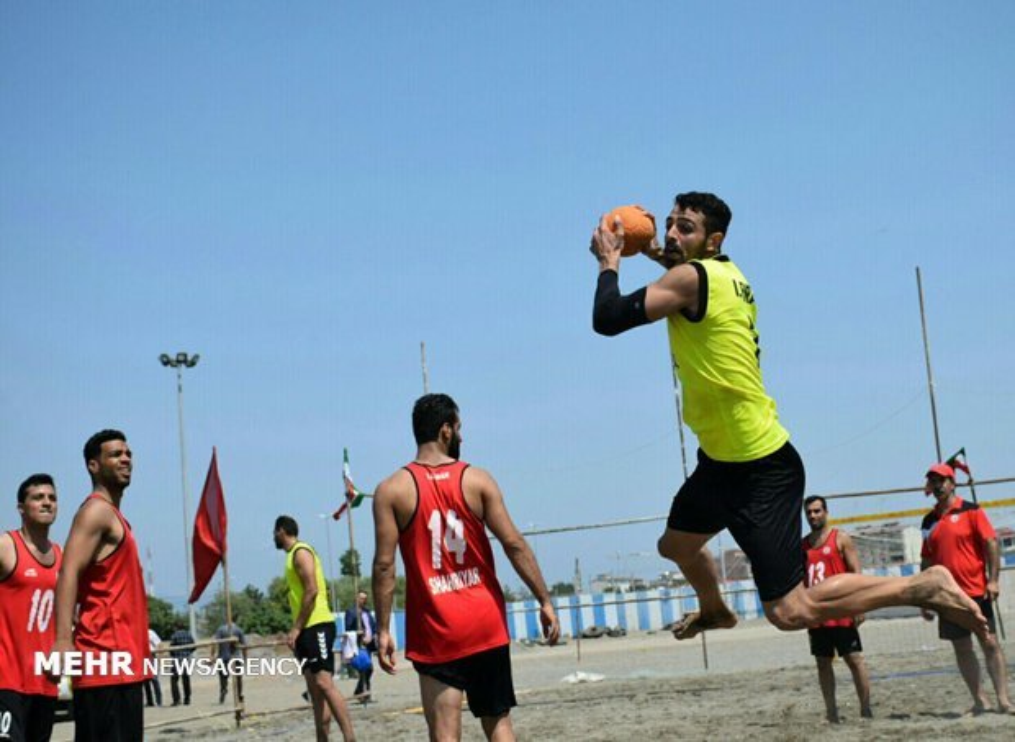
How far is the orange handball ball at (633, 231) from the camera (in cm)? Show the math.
Edge pixels: (603, 224), (656, 224)
True size: about 24.6 cm
Size in the image = 656 - 603 = 53 px
Focal length: about 1230 px
Depth = focal length * true size / size in the image = 1230 * 24.6 / 53 = 570.9 cm
